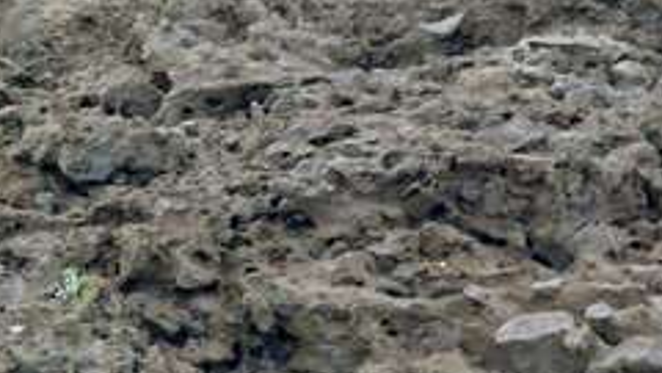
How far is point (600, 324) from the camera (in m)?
7.070
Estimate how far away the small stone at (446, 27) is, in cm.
1095.3
